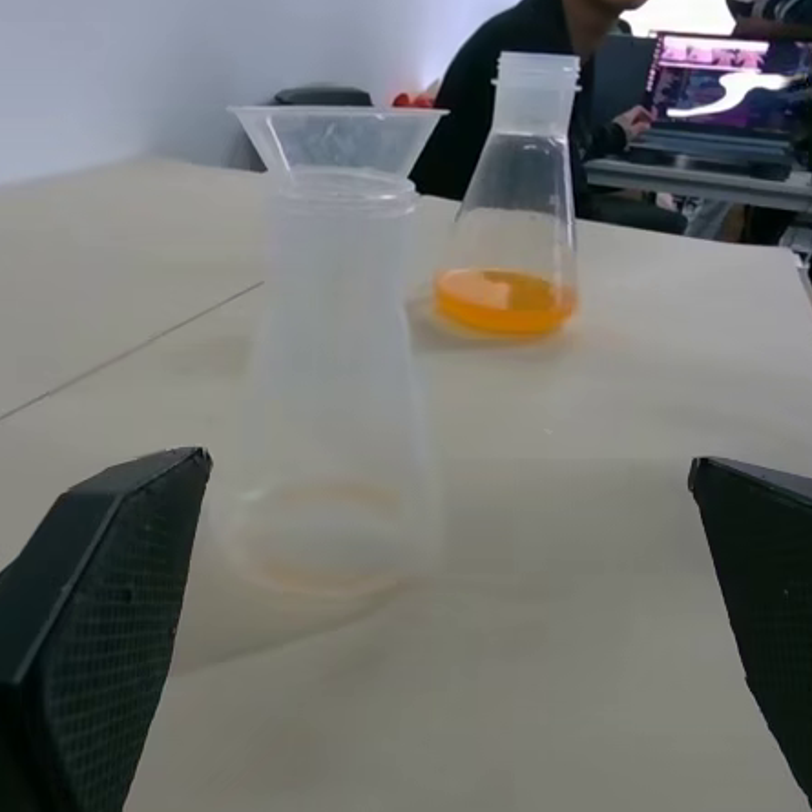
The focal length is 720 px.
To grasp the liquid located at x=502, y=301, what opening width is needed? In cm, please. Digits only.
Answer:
3.6
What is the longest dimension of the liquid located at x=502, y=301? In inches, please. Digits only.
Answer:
3.4
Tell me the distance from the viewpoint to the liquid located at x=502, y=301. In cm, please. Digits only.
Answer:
43.2
